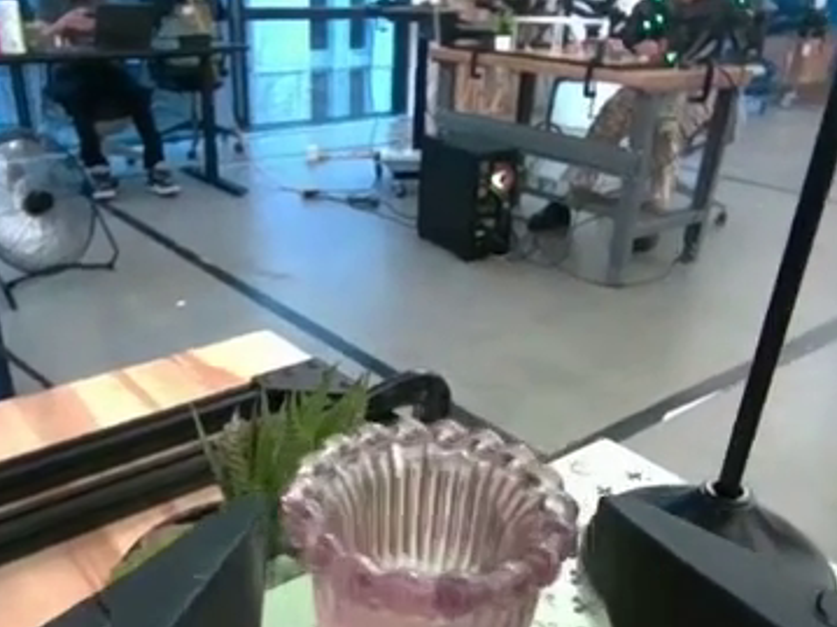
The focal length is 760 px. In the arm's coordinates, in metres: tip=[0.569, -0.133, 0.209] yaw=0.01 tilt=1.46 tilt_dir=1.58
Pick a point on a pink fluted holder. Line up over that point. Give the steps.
Pink fluted holder: pixel (423, 602)
Where the gripper would land: (448, 538)
Offset right in the picture ≈ -0.005 m
Offset up in the picture ≈ -0.019 m
Picture right, in the arm's axes = (cos(yaw), sin(yaw)) = (cos(0.01), sin(0.01)) = (1.000, 0.010)
Picture up, in the arm's axes = (-sin(yaw), cos(yaw)) = (-0.010, 1.000)
Move = offset right × picture right + offset up × picture up = -0.005 × (1.000, 0.010) + (-0.019) × (-0.010, 1.000) = (-0.005, -0.019) m
Goal = tip + move = (0.569, -0.133) + (-0.005, -0.019) = (0.564, -0.152) m
Distance to move = √((-0.005)² + (-0.019)²) = 0.01965 m
Lined up before moving (within 0.02 m)? 0.01965 < 0.02, so yes
